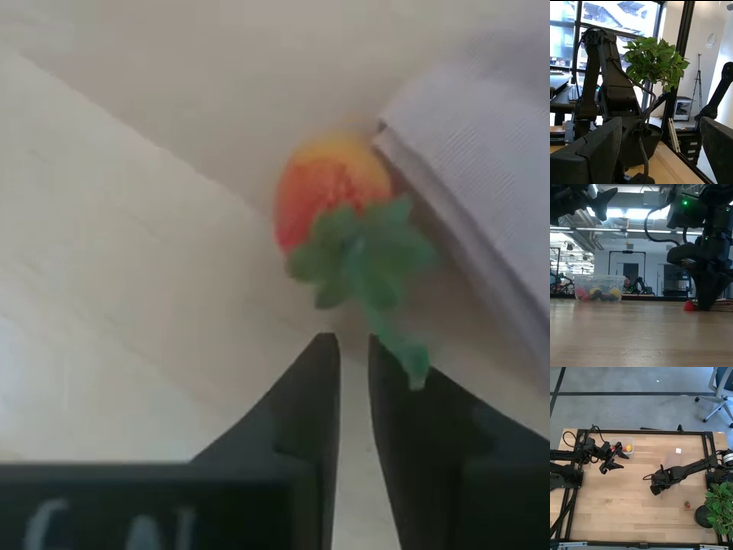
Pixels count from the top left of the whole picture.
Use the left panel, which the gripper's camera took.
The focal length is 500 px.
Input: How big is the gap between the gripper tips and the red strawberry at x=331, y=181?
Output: 4.2 cm
